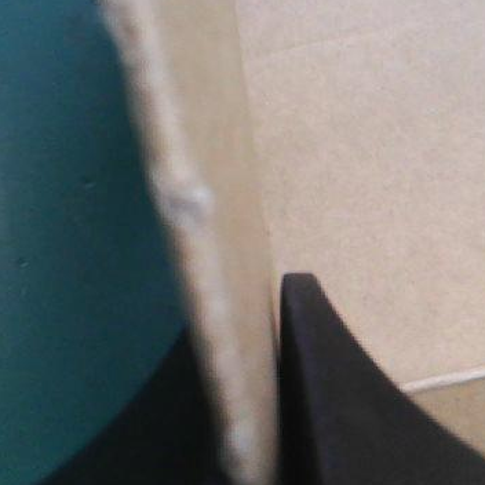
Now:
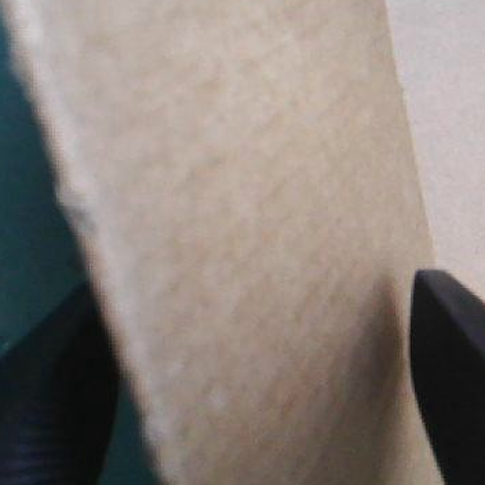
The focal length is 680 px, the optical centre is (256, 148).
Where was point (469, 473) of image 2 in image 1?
on the gripper
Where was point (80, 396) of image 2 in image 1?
on the gripper
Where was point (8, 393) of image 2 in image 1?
on the gripper
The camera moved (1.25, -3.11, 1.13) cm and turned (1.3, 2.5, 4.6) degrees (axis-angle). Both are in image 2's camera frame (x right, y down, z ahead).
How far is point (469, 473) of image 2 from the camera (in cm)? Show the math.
In image 1: it moves with the camera, so can't triangulate
Depth by eye ≈ 9.4 cm
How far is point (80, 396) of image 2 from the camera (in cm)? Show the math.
In image 1: it moves with the camera, so can't triangulate
Depth by eye ≈ 9.7 cm
